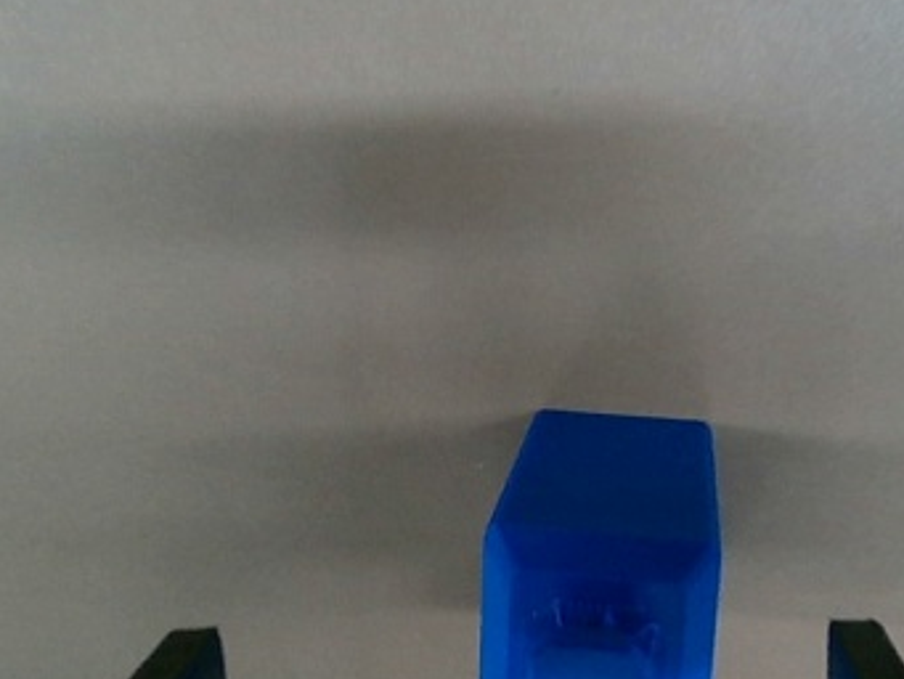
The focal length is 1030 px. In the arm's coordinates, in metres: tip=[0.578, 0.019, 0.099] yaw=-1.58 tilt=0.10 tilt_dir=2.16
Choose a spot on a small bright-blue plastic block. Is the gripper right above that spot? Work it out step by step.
Small bright-blue plastic block: pixel (603, 558)
Going straight down, the gripper lands at: (569, 502)
Error right in the picture ~ 0.007 m
Error up in the picture ~ -0.007 m
Picture right, in the arm's axes = (cos(yaw), sin(yaw)) = (cos(-1.58), sin(-1.58)) = (-0.009, -1.000)
Picture up, in the arm's axes = (-sin(yaw), cos(yaw)) = (1.000, -0.009)
Move = error right * picture right + error up * picture up = 0.007 * (-0.009, -1.000) + (-0.007) * (1.000, -0.009) = (-0.007, -0.007) m
New position = tip + move = (0.578, 0.019) + (-0.007, -0.007) = (0.571, 0.012) m
Length of the move = sqrt((-0.007)**2 + (-0.007)**2) = 0.010 m
Lined up (within 0.02 m)? 0.010 < 0.02, so yes
